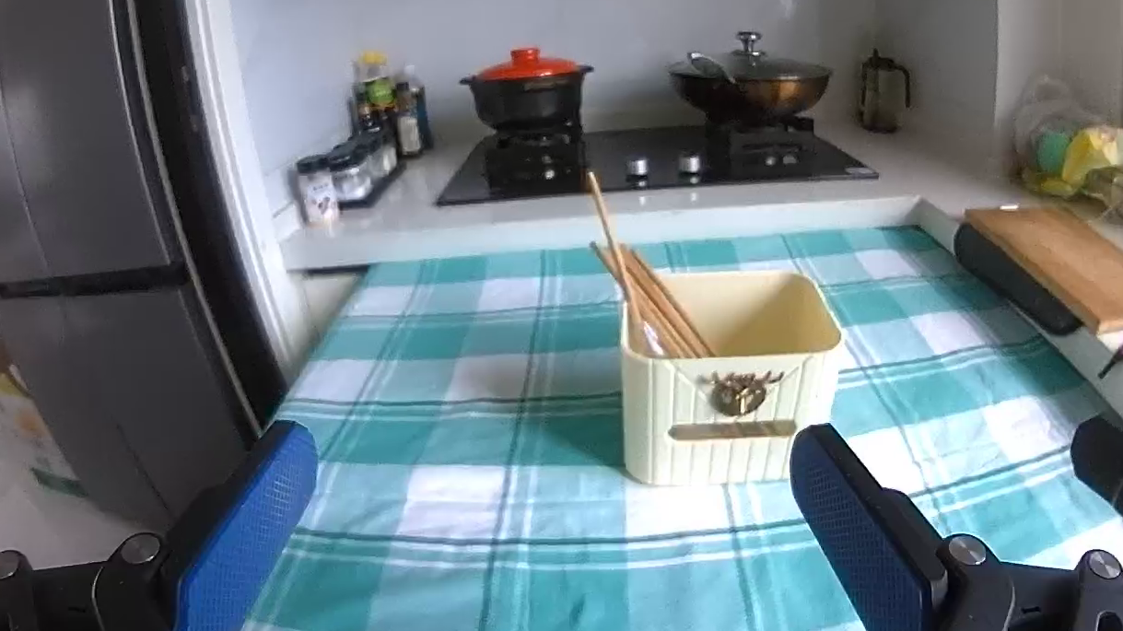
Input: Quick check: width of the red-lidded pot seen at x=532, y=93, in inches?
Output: It measures about 7.9 inches.
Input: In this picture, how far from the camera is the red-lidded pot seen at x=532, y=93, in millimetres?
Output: Approximately 978 millimetres.
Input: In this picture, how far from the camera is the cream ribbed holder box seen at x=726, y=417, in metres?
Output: 0.384 metres, roughly.
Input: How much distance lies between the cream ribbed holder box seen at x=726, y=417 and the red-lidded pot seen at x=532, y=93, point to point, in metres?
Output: Approximately 0.740 metres.
